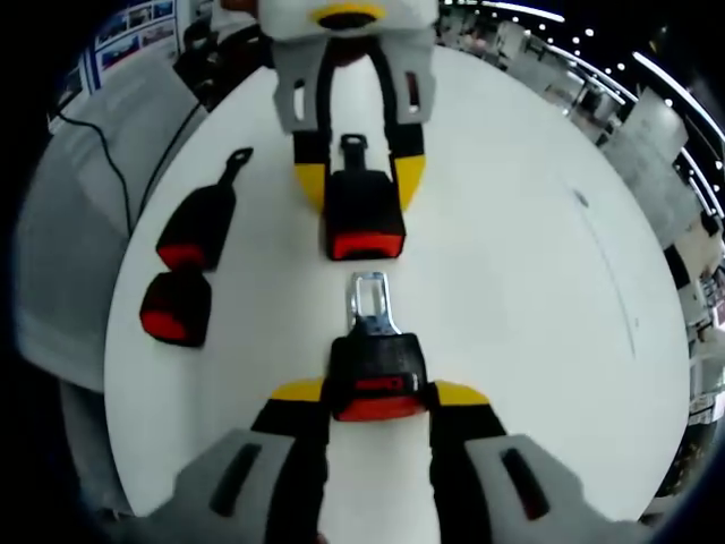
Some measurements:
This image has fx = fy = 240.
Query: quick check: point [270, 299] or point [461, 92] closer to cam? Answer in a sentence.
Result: Point [270, 299] is closer.
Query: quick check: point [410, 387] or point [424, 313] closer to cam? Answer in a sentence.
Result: Point [410, 387] is closer.
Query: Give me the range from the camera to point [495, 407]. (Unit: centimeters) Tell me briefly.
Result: Around 12.8 centimetres.
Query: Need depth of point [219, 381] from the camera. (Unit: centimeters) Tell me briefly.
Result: About 11.9 centimetres.
